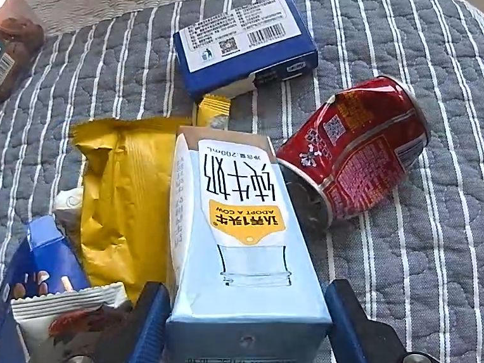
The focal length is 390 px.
Prompt: The blue box @ (240, 49): how long?
Response: It measures roughly 91 mm.

Prompt: Give me the range from the camera to the blue box @ (240, 49).
Response: The blue box @ (240, 49) sits about 251 mm away.

